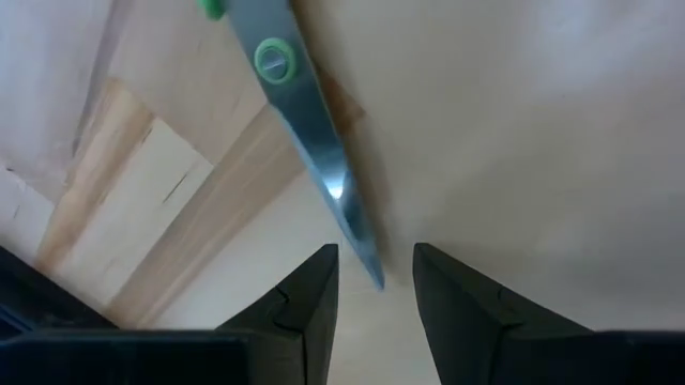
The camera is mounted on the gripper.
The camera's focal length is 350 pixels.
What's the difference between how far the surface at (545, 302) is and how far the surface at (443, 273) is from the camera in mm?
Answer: 26
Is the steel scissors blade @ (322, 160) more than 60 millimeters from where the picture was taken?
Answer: Yes
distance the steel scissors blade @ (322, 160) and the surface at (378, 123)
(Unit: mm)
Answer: 18
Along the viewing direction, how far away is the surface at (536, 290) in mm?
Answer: 107
